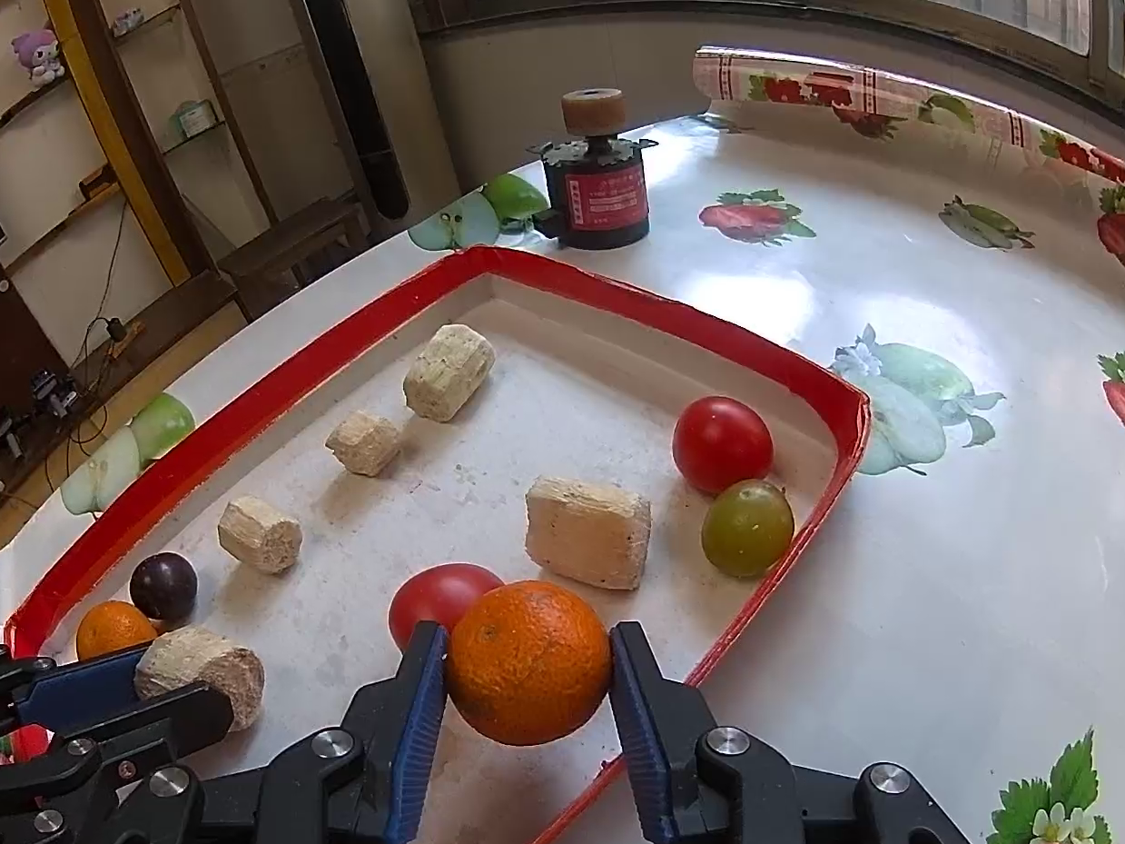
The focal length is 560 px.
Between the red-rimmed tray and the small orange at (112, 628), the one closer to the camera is the small orange.
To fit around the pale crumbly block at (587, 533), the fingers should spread 3.4 cm.
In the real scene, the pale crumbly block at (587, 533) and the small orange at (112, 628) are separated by 16.5 cm, point to point.
